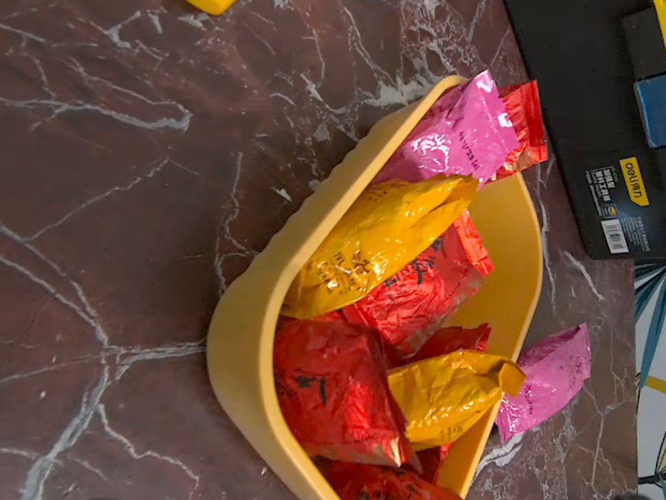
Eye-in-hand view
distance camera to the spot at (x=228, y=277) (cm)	26
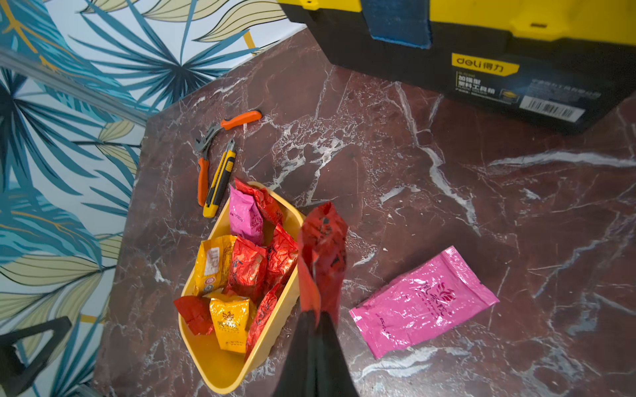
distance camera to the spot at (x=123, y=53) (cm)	55
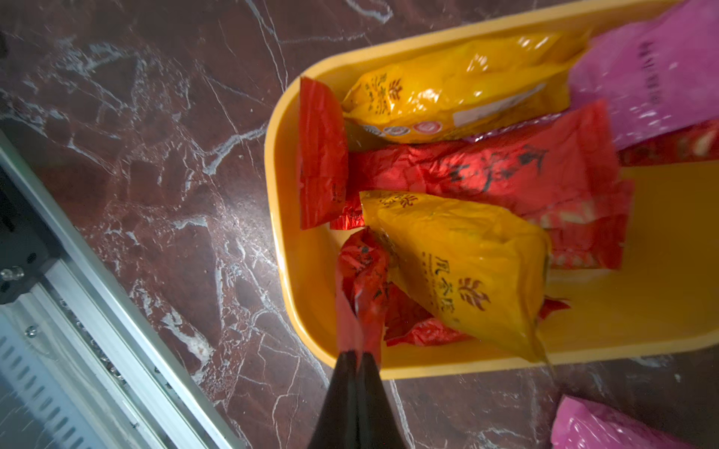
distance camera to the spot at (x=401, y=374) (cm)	14
